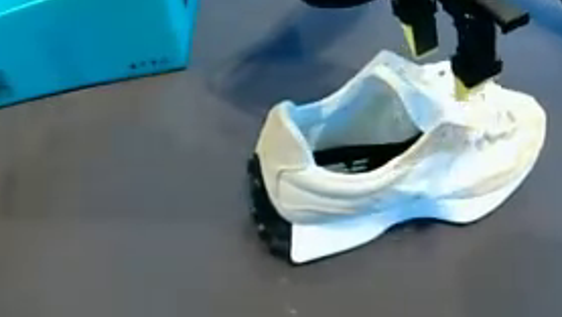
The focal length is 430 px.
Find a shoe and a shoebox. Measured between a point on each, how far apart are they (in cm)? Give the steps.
Shoe: at (449, 165), depth ≈ 30.6 cm
Shoebox: at (47, 33), depth ≈ 41.6 cm
Gap in the image plane ≈ 44.5 cm
Depth gap = 41.6 − 30.6 = 11.0 cm
Distance = √(gap in the image plane² + depth gap²) = √(44.5² + 11.0²) = 45.8 cm
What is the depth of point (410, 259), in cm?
34.4
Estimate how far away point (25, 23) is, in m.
0.397
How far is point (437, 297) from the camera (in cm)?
32.3
